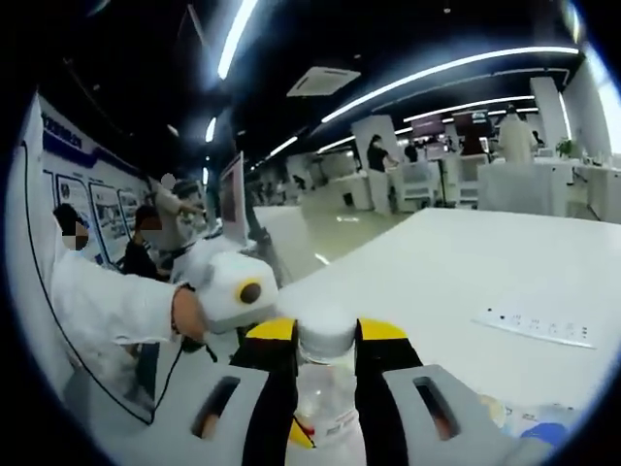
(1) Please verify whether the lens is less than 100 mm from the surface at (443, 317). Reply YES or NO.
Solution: NO.
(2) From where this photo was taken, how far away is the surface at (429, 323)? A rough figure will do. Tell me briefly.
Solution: Somewhere near 297 mm.
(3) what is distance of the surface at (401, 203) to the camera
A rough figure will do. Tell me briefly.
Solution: Roughly 3099 mm from the viewpoint.
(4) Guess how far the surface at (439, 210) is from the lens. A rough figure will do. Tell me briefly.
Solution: Around 861 mm.
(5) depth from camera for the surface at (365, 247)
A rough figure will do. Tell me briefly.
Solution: Roughly 705 mm from the viewpoint.
